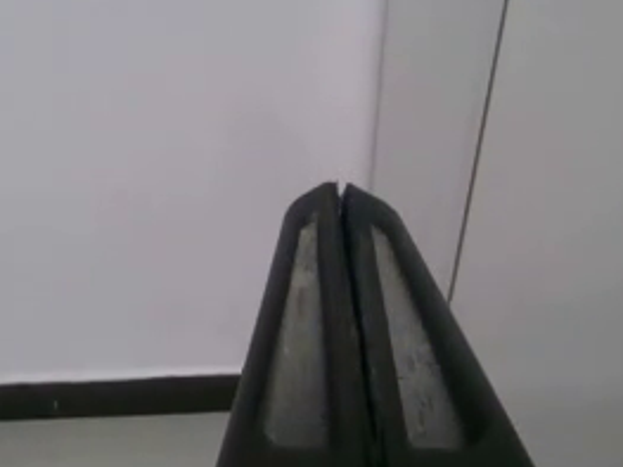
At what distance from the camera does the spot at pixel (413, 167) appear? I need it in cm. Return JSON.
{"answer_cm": 68.4}
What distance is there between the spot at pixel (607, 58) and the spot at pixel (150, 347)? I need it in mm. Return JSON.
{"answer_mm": 712}
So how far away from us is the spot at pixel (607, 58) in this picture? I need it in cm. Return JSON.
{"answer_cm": 50.0}
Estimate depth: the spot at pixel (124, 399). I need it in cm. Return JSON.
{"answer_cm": 105.8}
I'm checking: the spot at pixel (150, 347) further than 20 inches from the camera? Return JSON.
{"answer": true}
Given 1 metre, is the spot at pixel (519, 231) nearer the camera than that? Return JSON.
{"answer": true}
